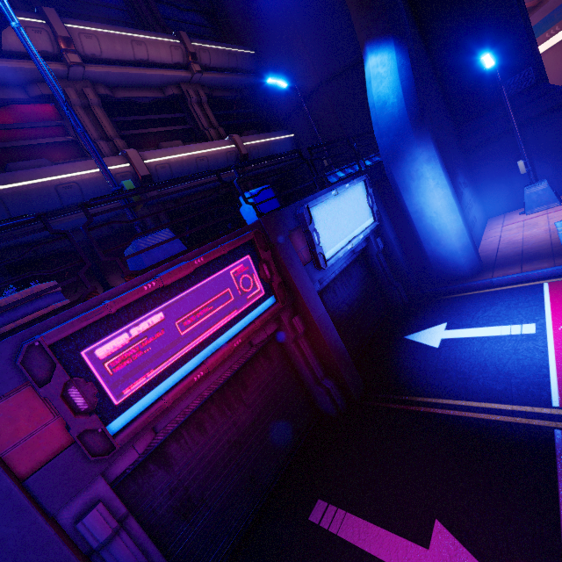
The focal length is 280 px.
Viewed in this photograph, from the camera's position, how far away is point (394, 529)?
402 cm

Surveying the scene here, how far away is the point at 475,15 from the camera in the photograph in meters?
11.1

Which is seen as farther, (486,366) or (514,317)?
(514,317)

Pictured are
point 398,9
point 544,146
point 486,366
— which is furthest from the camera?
point 544,146

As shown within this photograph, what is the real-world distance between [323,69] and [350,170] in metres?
7.07

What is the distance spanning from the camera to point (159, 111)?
12117 mm

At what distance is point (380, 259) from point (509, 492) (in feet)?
23.3

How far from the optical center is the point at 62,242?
8.73m

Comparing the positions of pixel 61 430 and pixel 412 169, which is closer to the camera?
pixel 61 430

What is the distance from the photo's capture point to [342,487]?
4969 millimetres

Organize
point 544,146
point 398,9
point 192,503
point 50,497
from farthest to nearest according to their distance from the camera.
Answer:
1. point 544,146
2. point 398,9
3. point 192,503
4. point 50,497

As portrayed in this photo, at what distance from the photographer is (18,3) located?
350 inches

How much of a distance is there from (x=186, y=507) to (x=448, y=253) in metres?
9.62

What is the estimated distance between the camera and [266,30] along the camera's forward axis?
14.5 metres

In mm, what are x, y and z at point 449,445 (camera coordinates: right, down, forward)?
(2833, 2774, 4734)

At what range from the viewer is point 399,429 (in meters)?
5.49

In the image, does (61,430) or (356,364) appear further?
(356,364)

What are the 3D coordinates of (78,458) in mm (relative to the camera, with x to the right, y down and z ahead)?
(-2390, 2100, 3318)

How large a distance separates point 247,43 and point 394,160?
40.9 feet

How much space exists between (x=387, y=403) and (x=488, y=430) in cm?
194

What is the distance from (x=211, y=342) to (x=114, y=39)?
12.2 metres

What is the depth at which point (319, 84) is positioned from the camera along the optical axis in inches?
560

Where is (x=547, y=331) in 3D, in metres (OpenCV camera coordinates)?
(5.60, 1.06, 5.91)
